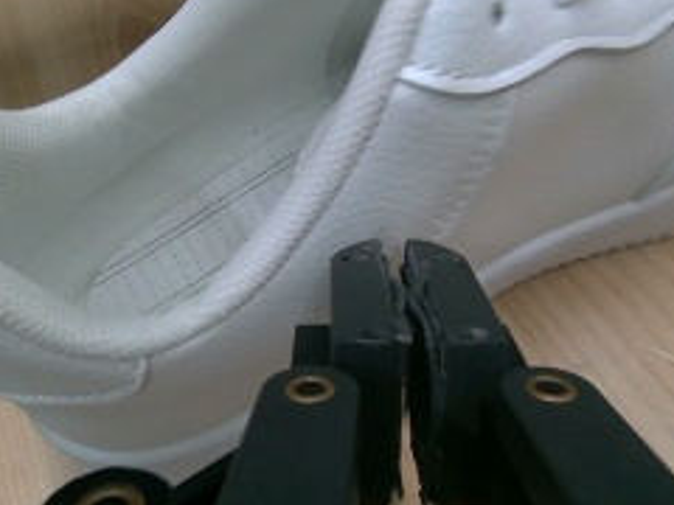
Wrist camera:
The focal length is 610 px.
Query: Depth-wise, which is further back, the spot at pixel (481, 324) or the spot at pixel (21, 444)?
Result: the spot at pixel (21, 444)
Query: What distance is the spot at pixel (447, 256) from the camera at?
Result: roughly 0.096 m
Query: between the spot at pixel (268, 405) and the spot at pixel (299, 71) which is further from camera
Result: the spot at pixel (299, 71)
